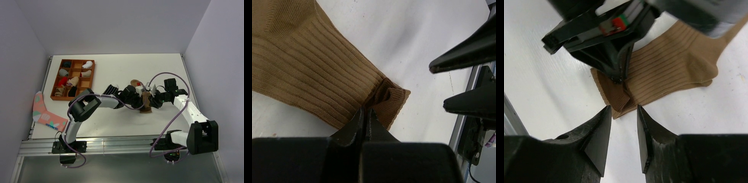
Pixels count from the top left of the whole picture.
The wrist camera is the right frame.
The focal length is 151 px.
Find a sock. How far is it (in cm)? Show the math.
Pixel: (675, 65)
Endpoints: (665, 31), (685, 89)
Span in pixels = sqrt((685 - 665)^2 + (89 - 31)^2) = 61 px
Actual span ≈ 8.7 cm
Distance from the camera = focal length * actual span / span in pixels = 151 * 8.7 / 61 = 21.5 cm
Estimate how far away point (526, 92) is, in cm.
23.4
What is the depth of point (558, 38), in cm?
12.6
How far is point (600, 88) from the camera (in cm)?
21.4
